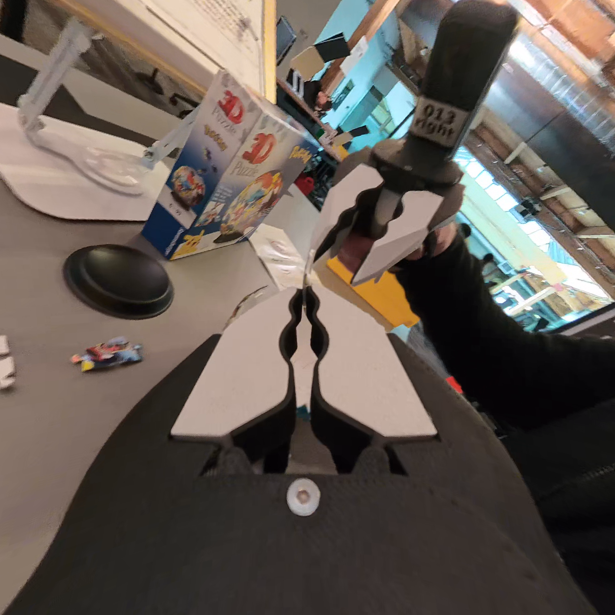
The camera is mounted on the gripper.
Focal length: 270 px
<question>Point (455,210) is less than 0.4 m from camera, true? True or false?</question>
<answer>True</answer>
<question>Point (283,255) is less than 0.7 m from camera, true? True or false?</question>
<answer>True</answer>
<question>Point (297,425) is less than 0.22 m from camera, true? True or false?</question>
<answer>False</answer>
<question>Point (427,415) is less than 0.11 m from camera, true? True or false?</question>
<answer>True</answer>
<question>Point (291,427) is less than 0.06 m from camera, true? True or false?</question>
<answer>False</answer>
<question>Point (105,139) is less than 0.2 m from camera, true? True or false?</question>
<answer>False</answer>
